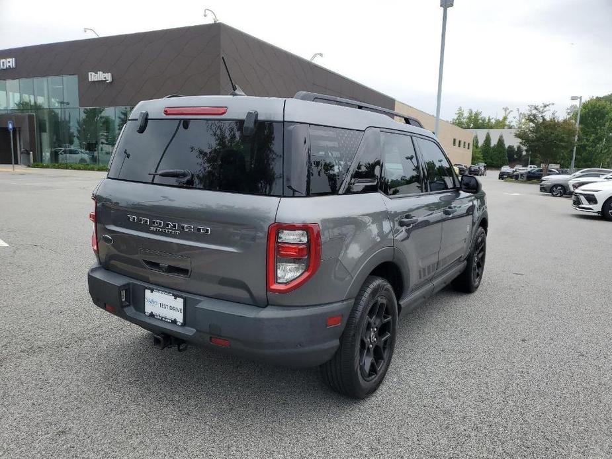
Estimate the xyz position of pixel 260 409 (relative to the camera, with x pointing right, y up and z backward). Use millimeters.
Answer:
(-280, -1102, -2832)

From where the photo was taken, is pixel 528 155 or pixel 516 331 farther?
pixel 528 155

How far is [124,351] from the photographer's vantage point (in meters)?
3.54

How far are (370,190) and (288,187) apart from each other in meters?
0.73

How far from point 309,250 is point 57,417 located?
176 centimetres

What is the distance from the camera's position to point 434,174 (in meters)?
4.14

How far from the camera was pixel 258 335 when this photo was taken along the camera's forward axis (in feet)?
7.93

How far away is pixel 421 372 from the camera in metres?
3.38

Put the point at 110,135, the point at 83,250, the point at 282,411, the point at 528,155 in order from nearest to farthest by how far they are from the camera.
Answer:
the point at 282,411
the point at 83,250
the point at 110,135
the point at 528,155

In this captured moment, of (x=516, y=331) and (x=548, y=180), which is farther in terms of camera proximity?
(x=548, y=180)

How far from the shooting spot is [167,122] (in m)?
2.91

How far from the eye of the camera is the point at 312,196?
8.34 feet

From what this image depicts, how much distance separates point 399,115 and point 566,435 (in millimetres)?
2581

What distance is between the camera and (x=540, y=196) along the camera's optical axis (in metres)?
24.3

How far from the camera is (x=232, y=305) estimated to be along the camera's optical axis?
2.53 metres

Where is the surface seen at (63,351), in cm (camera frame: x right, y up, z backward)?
(-184, -93, -351)

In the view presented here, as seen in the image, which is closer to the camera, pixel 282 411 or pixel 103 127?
pixel 282 411

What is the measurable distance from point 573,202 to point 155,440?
15462mm

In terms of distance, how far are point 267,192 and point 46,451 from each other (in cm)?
174

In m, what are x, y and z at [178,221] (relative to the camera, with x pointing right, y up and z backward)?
(-0.73, 0.05, -2.65)

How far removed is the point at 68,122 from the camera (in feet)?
108

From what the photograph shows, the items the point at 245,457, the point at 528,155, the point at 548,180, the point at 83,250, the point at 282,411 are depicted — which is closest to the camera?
the point at 245,457

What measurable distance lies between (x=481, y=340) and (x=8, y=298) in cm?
459
